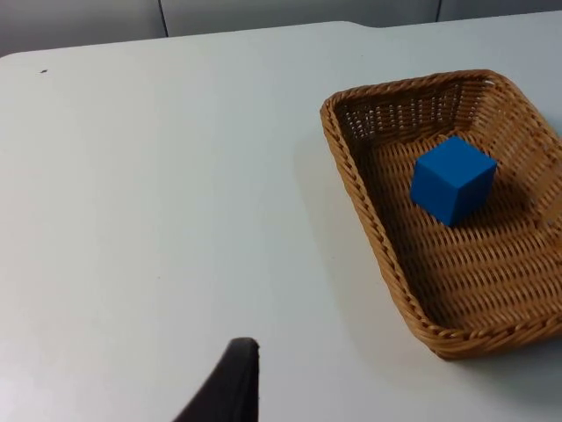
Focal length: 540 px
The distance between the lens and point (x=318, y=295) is 46.8 centimeters.
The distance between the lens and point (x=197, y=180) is 57.1 centimeters.
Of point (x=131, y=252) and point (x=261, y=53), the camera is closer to point (x=131, y=252).
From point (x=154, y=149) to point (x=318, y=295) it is 26.9 centimeters.
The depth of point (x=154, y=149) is 60.9 centimeters.
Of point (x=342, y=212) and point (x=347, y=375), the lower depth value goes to point (x=347, y=375).
